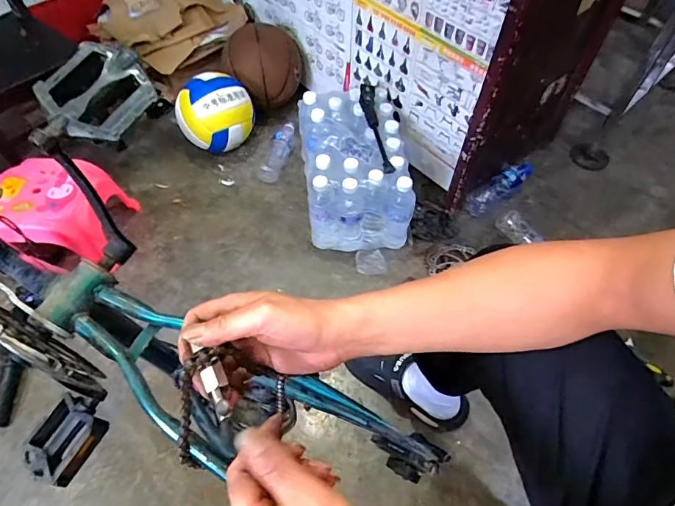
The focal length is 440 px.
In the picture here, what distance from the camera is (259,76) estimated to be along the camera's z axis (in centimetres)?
123.7

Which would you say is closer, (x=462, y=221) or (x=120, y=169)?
(x=462, y=221)

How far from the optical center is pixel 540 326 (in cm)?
37.8

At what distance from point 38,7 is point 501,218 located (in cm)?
148.3

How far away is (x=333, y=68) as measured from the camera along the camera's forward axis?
4.071ft

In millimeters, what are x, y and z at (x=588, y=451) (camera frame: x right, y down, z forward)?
(252, 199, 439)

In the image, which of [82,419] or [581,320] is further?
[82,419]

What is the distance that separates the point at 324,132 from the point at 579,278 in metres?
0.77

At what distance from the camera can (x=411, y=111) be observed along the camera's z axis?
3.643ft

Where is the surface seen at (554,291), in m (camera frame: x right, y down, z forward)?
(0.182, 0.033, 0.369)

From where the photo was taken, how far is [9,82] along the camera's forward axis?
3.629 feet

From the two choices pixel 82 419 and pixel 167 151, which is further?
pixel 167 151

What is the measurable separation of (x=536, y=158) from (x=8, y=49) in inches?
56.80

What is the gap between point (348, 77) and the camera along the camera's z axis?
1217mm

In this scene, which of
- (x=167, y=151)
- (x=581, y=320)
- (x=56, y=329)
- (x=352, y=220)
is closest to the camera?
(x=581, y=320)

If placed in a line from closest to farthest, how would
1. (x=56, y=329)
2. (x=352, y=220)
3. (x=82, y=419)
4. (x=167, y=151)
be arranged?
(x=56, y=329) → (x=82, y=419) → (x=352, y=220) → (x=167, y=151)

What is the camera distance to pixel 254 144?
1303mm

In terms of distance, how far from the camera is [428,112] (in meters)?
1.07

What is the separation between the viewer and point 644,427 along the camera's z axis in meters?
0.43

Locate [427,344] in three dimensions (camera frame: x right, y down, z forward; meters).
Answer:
(0.080, 0.081, 0.389)

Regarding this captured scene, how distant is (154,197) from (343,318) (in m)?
0.96

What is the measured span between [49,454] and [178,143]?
0.99 m

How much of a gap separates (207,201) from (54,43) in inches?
21.58
